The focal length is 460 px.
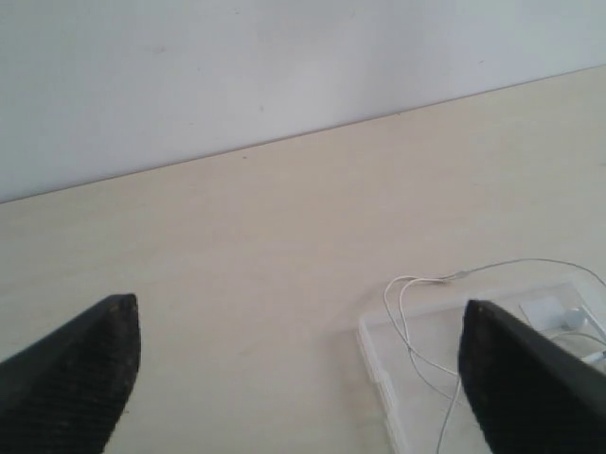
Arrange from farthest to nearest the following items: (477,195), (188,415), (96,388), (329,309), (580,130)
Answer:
1. (580,130)
2. (477,195)
3. (329,309)
4. (188,415)
5. (96,388)

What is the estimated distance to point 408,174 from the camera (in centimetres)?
46.9

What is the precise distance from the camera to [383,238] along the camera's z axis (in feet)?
1.370

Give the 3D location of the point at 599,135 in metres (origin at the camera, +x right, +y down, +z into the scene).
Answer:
(0.318, -0.075, 0.502)

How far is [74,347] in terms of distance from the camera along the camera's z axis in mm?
89

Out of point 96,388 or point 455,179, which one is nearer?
point 96,388

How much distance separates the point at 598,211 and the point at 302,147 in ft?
0.946

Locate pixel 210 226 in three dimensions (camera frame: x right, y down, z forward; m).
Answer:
(-0.083, 0.019, 0.427)

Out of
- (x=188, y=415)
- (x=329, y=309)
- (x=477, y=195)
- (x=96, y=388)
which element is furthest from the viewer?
(x=477, y=195)

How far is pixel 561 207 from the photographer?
17.29 inches

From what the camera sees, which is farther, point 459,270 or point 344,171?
point 344,171

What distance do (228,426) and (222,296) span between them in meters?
0.099

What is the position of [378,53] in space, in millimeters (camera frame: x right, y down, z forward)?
(76, -150, 460)

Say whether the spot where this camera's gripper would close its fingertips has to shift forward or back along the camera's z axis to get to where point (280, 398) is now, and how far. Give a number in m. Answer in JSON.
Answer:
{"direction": "forward", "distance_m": 0.209}

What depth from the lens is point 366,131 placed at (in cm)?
51.0

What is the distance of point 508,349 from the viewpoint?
9.7 cm

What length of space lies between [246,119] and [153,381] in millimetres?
257

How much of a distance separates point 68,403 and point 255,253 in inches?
12.62

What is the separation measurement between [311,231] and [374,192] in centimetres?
7.8

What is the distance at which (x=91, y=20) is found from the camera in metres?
0.351

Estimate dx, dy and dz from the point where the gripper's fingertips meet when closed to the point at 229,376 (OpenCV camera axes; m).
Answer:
(-0.054, 0.092, 0.219)

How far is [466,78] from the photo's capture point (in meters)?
0.528

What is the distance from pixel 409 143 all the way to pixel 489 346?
412 mm

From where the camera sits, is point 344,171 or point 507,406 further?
point 344,171

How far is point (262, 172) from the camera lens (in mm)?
472

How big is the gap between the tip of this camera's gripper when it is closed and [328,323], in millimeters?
254

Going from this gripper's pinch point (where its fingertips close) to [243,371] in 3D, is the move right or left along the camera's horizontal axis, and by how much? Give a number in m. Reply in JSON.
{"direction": "left", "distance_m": 0.044}
